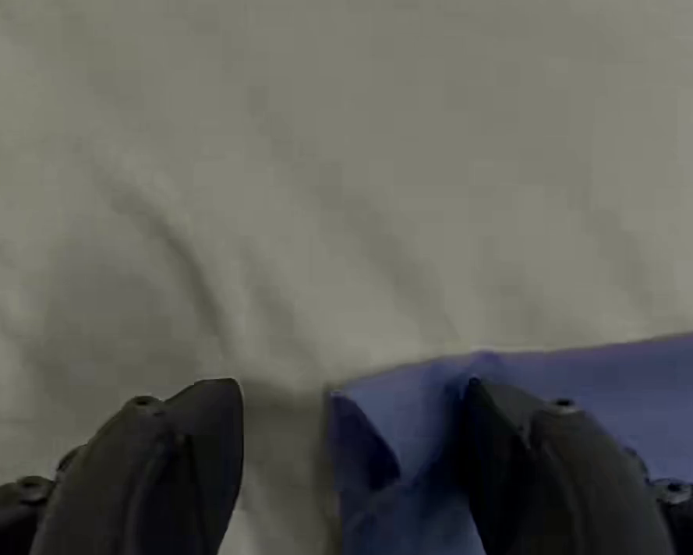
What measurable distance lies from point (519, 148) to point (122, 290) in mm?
130

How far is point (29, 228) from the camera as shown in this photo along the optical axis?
4.36 inches

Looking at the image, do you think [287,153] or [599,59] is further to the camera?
[599,59]

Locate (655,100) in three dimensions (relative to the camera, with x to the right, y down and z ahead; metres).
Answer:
(0.131, -0.067, 0.147)

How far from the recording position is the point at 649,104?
0.15m

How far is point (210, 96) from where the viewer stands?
12.5cm

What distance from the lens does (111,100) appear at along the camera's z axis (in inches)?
4.76

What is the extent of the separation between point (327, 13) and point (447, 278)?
0.328 ft

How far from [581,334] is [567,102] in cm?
8.2

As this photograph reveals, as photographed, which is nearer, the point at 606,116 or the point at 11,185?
the point at 11,185

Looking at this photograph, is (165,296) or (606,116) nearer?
(165,296)

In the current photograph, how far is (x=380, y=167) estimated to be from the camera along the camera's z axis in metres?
0.13

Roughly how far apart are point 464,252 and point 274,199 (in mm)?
57

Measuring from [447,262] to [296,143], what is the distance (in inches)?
2.22

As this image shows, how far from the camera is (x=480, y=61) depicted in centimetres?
13.9

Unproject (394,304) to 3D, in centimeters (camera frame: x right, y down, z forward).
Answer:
(1.4, 0.8, 12.6)

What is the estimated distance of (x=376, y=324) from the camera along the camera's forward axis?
12.4 cm

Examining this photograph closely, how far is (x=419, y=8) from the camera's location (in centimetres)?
14.1

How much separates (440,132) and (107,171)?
0.10m

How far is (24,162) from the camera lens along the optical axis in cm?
11.4

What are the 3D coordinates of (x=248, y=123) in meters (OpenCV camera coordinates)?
(-0.030, -0.045, 0.125)
